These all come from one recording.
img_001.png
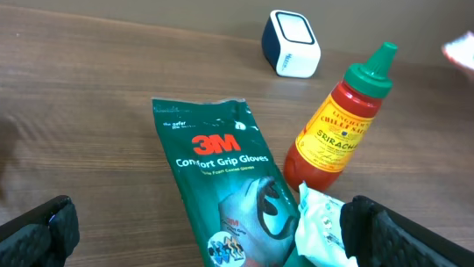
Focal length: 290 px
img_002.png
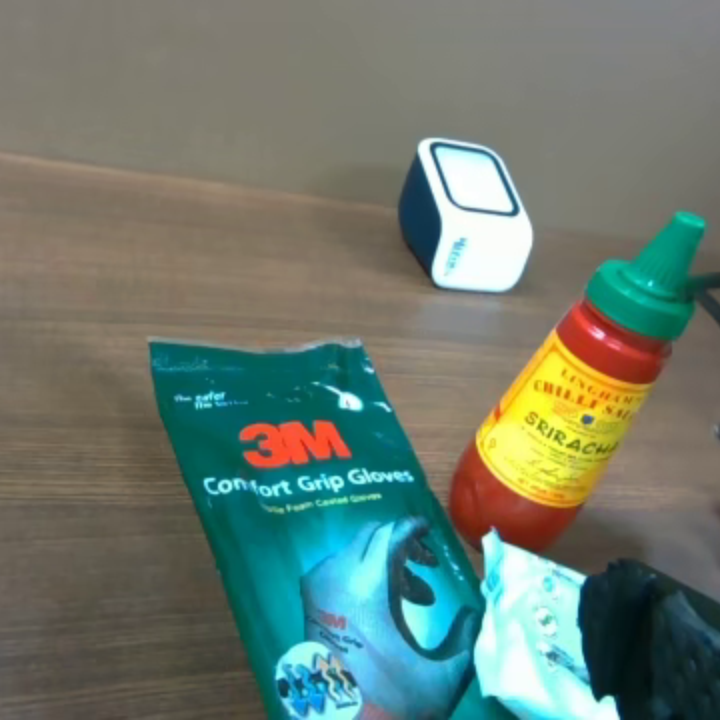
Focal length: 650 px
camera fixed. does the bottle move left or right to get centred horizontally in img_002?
left

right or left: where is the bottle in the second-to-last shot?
right

